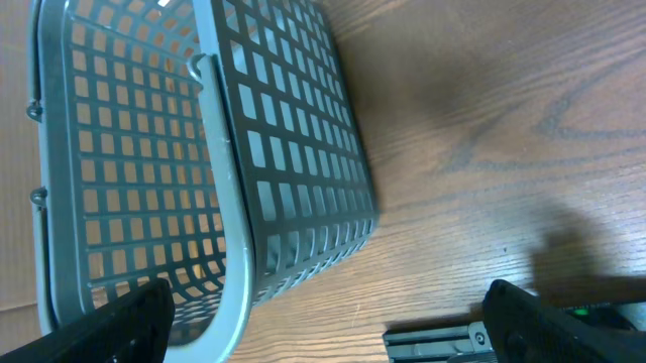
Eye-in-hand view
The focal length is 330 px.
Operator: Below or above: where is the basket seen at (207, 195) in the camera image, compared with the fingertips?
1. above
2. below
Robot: 1
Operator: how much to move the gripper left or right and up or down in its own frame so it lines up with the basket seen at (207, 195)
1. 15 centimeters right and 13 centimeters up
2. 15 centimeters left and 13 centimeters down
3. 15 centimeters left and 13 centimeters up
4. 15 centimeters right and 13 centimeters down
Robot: 2
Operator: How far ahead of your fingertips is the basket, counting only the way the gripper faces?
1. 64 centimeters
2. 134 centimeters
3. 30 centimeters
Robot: 3
